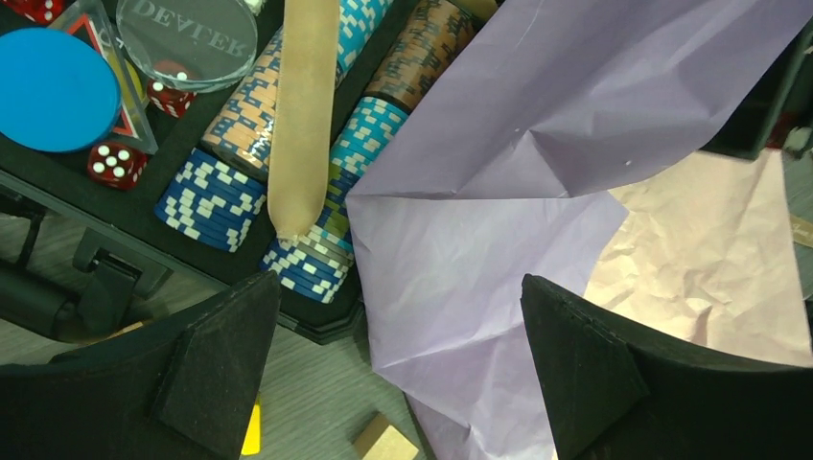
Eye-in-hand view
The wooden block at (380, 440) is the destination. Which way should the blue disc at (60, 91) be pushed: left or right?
Right
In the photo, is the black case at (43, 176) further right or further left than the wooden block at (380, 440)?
Left
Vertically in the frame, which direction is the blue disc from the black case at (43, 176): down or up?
Up
